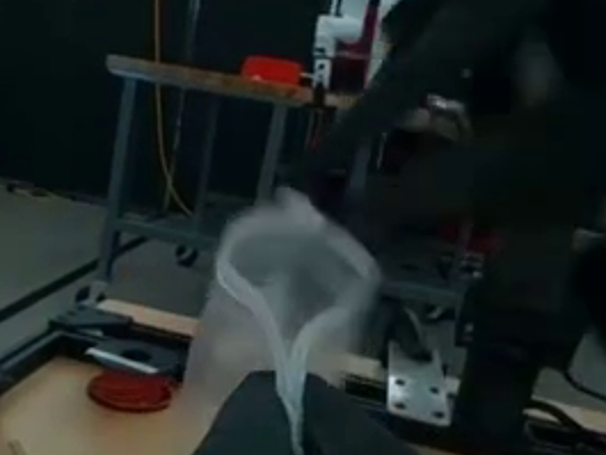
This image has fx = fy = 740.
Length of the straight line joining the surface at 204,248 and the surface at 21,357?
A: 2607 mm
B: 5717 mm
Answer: A
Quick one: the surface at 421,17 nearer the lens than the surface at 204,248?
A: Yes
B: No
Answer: A
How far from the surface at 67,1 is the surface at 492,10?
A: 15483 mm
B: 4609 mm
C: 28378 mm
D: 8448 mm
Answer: B
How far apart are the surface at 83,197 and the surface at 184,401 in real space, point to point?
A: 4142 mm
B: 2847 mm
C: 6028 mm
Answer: A
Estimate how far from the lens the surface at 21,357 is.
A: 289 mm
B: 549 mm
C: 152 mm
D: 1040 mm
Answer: B
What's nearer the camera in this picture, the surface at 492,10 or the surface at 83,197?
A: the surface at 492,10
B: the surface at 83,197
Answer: A
